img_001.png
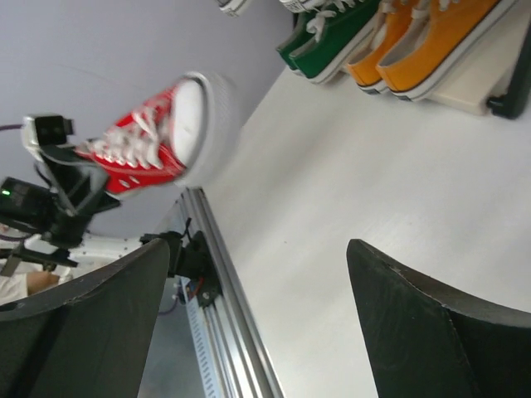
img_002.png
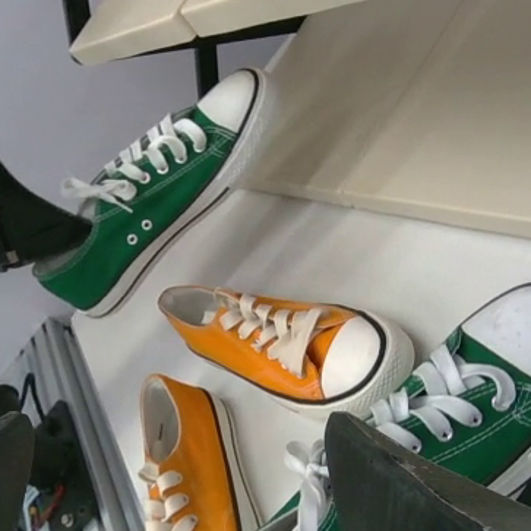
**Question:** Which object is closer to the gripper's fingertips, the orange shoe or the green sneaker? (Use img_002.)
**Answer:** The orange shoe.

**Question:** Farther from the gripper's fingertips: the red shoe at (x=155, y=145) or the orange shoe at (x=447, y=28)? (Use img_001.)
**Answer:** The orange shoe.

